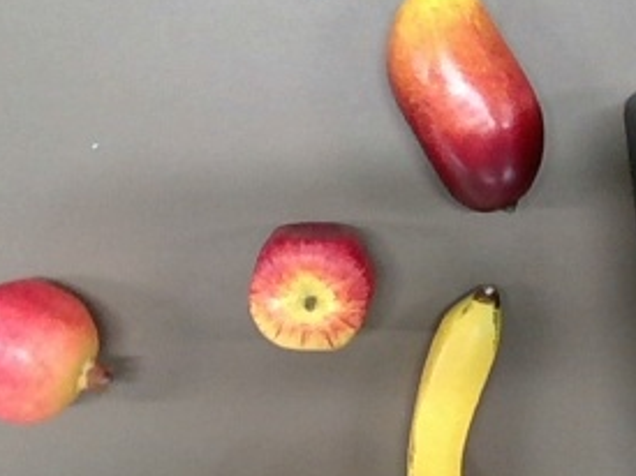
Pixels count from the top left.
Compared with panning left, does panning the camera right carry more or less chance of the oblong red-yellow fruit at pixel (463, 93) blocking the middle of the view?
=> more
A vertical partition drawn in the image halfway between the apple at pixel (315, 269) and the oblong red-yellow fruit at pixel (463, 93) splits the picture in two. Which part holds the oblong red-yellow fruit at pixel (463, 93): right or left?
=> right
